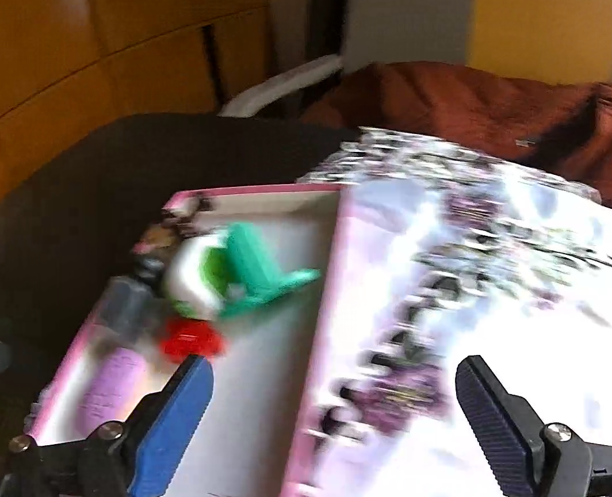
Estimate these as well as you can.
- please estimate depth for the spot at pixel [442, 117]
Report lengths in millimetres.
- About 569 millimetres
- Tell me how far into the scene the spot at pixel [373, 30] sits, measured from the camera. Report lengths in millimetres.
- About 846 millimetres
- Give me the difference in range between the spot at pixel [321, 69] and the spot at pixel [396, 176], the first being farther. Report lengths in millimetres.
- About 509 millimetres
